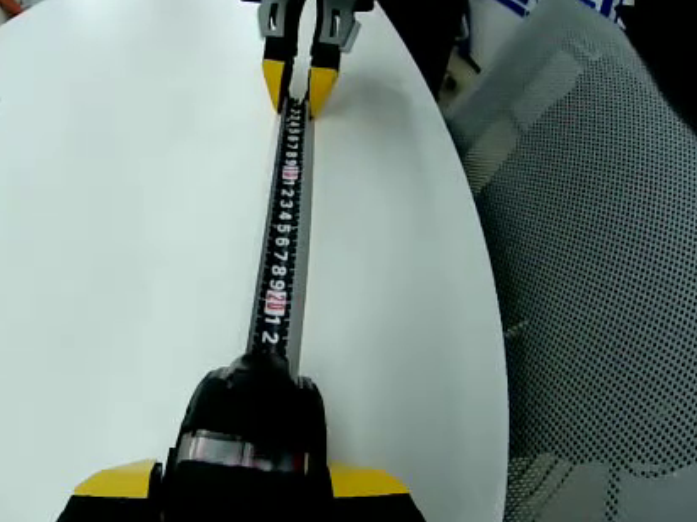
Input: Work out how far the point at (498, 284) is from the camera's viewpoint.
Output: Around 10 inches
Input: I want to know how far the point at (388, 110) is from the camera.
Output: Around 13 inches
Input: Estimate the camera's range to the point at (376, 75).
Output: Around 15 inches
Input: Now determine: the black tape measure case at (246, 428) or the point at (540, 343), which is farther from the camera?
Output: The point at (540, 343)
